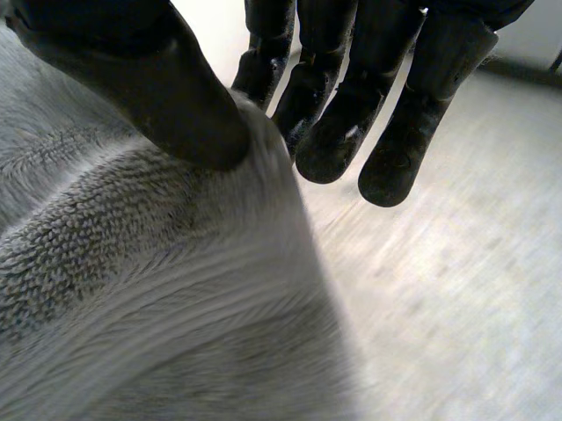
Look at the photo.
Range to the point at (445, 309) in cm? Leave out the unit.
Answer:
55.0
Find the distance between the point at (407, 330) and the camera. In cm, please. Leave out the unit.
Answer:
53.5
Please tell me the depth of the point at (519, 344) as seen from the camera. In cm, please. Leave out the unit.
Answer:
50.5
Tell me the distance from the camera to the point at (482, 363). In cm, please. Leave out the unit.
Answer:
49.4
